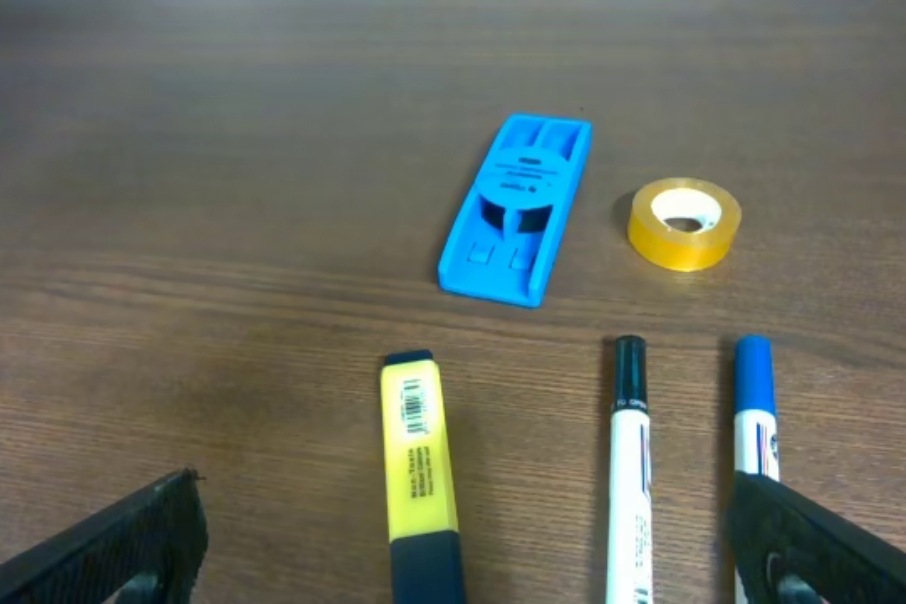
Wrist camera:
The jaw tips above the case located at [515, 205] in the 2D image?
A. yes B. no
B
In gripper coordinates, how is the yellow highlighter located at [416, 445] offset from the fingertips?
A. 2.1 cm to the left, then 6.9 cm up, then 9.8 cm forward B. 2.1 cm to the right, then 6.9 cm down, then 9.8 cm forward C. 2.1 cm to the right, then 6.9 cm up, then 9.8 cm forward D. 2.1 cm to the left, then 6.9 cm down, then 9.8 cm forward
D
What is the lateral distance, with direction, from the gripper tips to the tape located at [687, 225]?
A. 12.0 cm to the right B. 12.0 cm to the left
A
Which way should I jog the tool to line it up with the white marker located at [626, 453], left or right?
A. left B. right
B
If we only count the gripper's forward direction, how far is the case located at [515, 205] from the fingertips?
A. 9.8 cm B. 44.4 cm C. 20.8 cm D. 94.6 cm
C
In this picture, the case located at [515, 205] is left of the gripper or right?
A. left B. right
B
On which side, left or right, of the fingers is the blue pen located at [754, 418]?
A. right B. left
A
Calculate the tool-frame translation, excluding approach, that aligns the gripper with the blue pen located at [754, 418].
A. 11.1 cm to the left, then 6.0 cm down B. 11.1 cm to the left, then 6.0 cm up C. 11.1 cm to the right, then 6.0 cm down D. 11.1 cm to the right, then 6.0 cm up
C
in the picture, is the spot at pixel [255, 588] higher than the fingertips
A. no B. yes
A
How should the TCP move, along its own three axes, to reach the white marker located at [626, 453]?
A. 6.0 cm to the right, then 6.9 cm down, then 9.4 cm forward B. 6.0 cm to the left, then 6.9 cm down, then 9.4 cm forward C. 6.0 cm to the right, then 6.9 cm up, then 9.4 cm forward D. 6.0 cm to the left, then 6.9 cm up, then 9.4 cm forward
A
